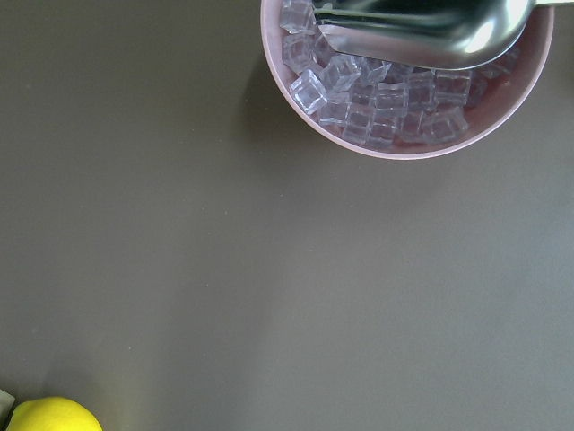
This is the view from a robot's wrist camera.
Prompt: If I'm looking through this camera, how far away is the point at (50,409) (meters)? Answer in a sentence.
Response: I'd say 0.357 meters.

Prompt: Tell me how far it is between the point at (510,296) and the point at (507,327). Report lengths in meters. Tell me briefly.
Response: Approximately 0.028 meters.

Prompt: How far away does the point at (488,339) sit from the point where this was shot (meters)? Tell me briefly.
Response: 0.374 meters.

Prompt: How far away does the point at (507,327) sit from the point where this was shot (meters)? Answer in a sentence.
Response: It's 0.373 meters away.

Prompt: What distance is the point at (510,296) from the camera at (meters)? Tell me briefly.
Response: Roughly 0.373 meters from the viewpoint.

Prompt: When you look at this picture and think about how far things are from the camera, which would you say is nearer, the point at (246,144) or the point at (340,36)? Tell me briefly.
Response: Should be the point at (340,36).

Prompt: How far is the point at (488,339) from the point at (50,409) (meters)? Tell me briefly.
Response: Around 0.390 meters, point to point.

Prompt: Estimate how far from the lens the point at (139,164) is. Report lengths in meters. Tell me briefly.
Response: Roughly 0.391 meters from the viewpoint.

